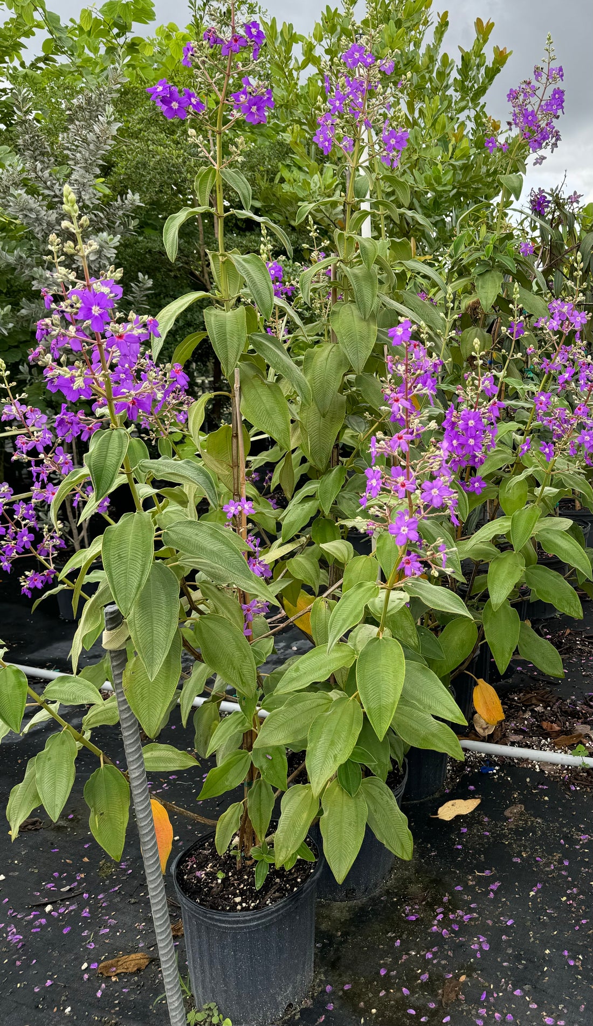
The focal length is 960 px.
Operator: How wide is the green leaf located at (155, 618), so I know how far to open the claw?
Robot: Approximately 0.084 metres.
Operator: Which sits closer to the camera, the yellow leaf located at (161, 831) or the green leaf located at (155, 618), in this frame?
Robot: Looks like the green leaf.
